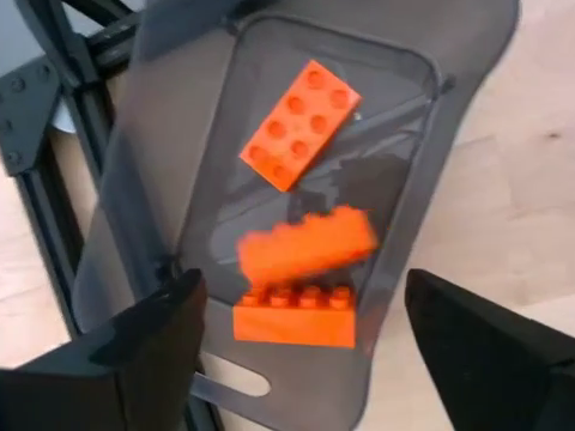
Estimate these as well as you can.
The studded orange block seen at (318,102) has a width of 3cm.
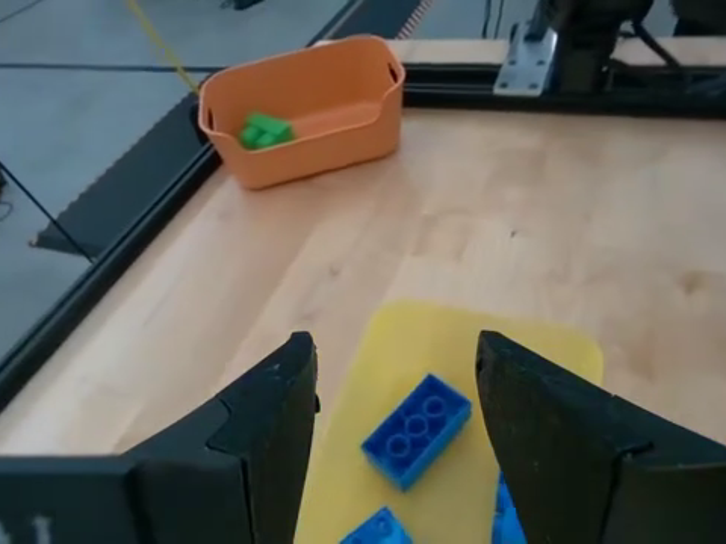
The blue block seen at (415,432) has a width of 4cm.
